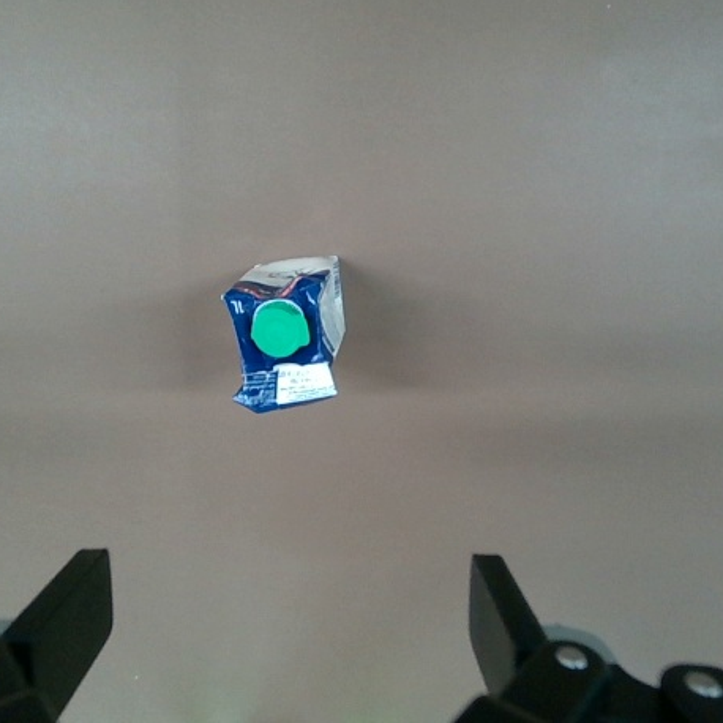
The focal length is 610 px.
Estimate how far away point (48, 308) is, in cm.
55.7
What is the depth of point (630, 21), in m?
0.492
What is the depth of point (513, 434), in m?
0.575
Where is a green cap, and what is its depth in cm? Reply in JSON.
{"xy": [278, 335], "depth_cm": 35.8}
